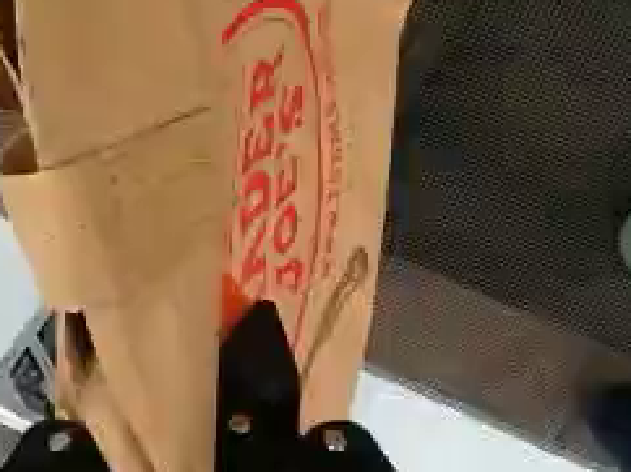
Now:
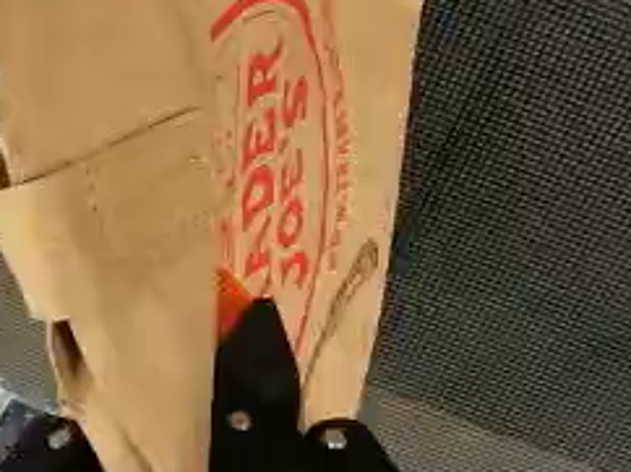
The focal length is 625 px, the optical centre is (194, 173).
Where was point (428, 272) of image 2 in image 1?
[420, 158]
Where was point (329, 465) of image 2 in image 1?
on the gripper
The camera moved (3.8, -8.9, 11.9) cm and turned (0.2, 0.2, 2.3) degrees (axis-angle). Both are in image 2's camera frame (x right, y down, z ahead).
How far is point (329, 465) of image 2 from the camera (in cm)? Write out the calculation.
Same point in image 1: it moves with the camera, so can't triangulate
Estimated depth ≈ 12.0 cm
